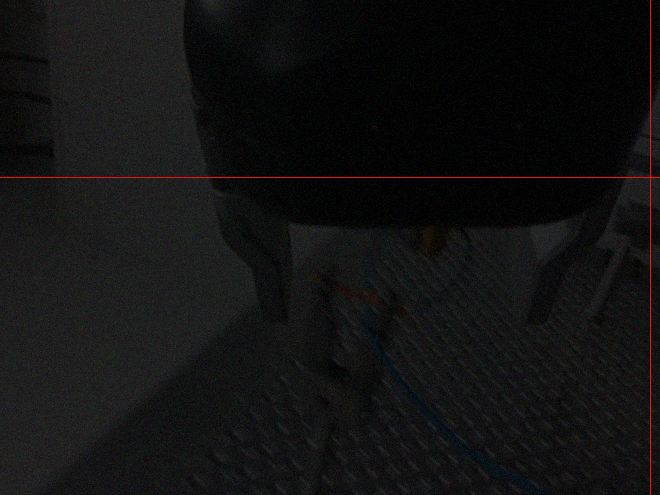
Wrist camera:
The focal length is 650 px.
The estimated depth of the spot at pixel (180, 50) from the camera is 5ft.
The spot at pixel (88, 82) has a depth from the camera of 5ft.
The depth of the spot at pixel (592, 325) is 2ft.
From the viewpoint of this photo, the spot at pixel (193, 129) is 5ft away.
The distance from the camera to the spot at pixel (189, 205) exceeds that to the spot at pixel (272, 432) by 4ft.
